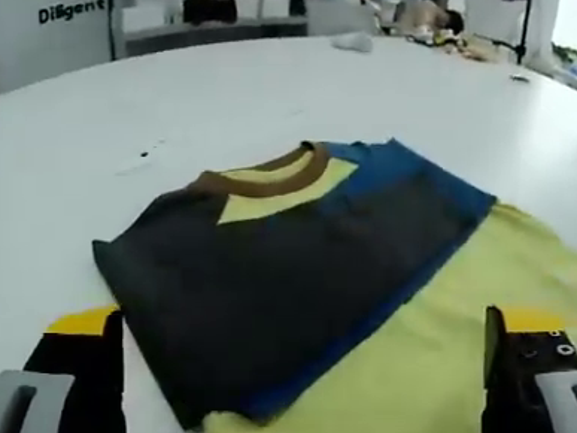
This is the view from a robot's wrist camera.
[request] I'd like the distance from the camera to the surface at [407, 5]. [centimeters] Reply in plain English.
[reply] The depth of the surface at [407, 5] is 242 centimeters.
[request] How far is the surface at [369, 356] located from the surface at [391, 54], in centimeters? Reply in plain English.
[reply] From the surface at [369, 356] to the surface at [391, 54] it is 97 centimeters.
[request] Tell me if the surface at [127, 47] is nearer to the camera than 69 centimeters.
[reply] No.
